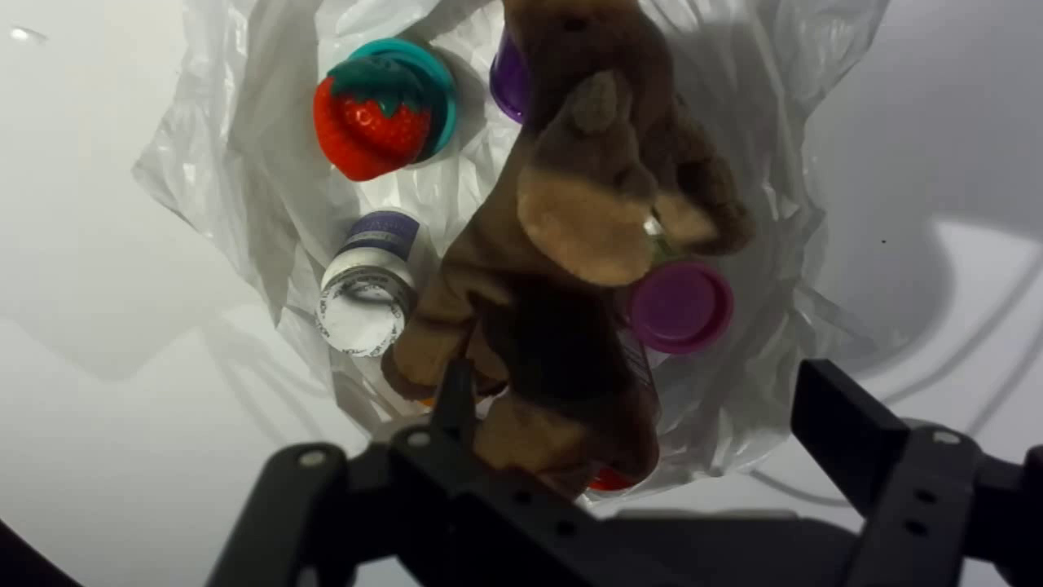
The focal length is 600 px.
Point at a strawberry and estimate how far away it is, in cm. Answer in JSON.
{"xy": [367, 135], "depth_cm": 21.7}
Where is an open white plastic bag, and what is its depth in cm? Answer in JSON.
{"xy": [758, 391], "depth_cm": 29.3}
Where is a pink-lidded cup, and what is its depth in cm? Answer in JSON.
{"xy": [679, 308], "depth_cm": 29.7}
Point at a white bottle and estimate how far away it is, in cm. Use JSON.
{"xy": [360, 313], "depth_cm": 26.1}
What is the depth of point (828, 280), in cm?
34.5
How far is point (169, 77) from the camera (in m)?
0.30
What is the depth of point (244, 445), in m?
0.42
